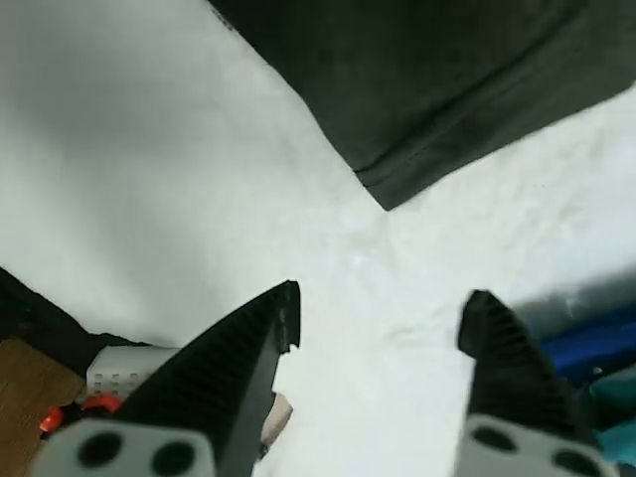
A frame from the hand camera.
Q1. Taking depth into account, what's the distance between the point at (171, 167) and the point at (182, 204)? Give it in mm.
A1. ~17 mm

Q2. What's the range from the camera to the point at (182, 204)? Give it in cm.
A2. Around 18.2 cm.

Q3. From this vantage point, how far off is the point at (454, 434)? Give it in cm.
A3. 25.8 cm.

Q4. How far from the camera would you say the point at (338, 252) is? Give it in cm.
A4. Approximately 18.7 cm.

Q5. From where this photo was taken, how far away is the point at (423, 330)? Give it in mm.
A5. Around 209 mm.

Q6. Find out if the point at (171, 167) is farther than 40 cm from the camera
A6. No

